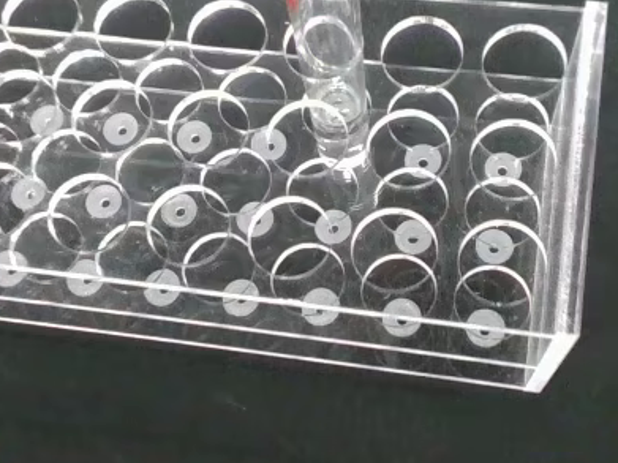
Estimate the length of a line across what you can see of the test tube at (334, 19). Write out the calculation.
Real size ≈ 1.7 cm
Edges: (291, 24), (361, 16)
Size in pixels = √((361 − 291)² + (24 − 16)²) = 70 px
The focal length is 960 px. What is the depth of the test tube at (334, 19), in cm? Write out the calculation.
Depth = focal length × real size / size in pixels = 960 × 1.7 / 70 = 23.3 cm
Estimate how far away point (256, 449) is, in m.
0.278
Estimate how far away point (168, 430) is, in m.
0.282
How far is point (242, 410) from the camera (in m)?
0.282
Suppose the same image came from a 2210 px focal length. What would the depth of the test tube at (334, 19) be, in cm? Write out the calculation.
Depth = focal length × real size / size in pixels = 2210 × 1.7 / 70 = 53.7 cm
